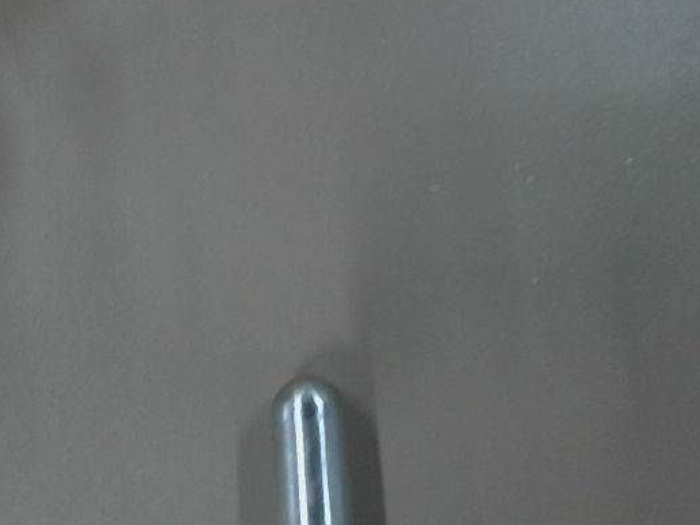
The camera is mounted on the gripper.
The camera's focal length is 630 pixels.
Estimate the distance between the camera and point (621, 191). In centimeters, please.
23.8

Depth reading at point (367, 268)? In centimeters, please.
22.8

What's the range from the camera to point (268, 502)? In centimeters, please.
21.4

Depth reading at point (139, 452)? In centimeters, please.
21.4

